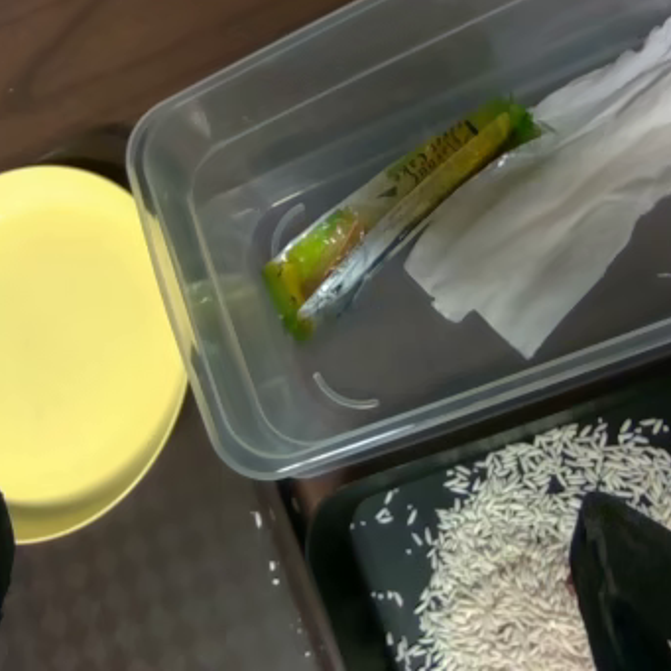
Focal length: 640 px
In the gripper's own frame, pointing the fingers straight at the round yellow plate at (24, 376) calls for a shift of 135 millimeters left and 95 millimeters down.
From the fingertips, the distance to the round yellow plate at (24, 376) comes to 270 millimeters.
